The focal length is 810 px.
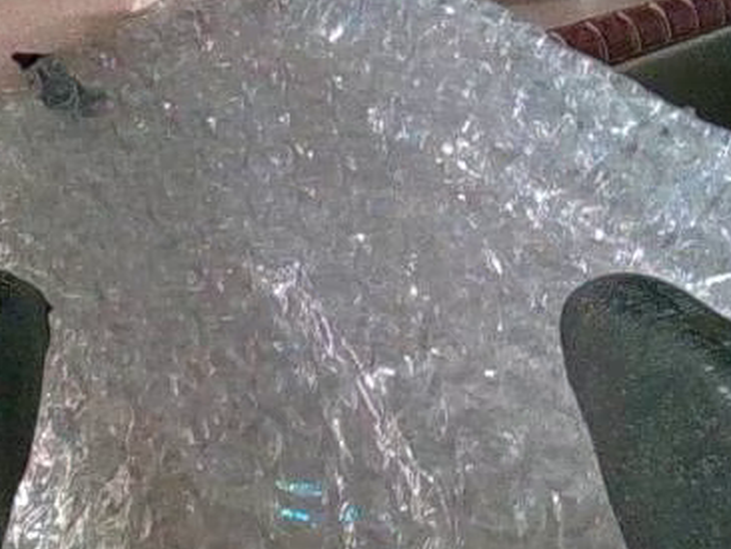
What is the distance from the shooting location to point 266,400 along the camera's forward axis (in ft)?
0.443

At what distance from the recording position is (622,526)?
0.090 meters

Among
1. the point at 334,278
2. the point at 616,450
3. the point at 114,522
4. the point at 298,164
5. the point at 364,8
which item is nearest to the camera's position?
the point at 616,450

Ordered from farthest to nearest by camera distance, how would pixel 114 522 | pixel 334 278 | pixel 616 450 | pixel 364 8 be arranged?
pixel 364 8 → pixel 334 278 → pixel 114 522 → pixel 616 450

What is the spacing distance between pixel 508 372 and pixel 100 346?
0.073 meters

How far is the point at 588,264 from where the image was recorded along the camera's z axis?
0.524 feet

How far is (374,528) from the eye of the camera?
0.118 m

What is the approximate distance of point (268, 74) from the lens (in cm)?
21.1

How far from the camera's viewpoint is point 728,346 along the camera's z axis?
7.6 centimetres

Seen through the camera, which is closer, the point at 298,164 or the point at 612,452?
the point at 612,452

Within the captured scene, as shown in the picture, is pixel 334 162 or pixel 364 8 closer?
pixel 334 162

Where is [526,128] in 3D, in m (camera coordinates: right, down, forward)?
(0.037, -0.034, 0.191)

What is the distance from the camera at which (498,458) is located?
0.127 meters

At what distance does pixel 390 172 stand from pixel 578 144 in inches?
1.68

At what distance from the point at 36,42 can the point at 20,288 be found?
215 millimetres

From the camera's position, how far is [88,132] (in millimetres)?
194

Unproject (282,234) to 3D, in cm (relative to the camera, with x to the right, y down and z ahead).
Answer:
(-1.8, -0.8, 16.7)

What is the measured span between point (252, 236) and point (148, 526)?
0.221 feet

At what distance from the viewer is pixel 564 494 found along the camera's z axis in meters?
0.122

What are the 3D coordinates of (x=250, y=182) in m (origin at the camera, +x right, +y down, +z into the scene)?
(-0.026, -0.021, 0.180)

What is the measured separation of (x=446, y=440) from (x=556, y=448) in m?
0.017

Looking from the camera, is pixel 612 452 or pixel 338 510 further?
pixel 338 510

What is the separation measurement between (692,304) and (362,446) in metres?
0.059
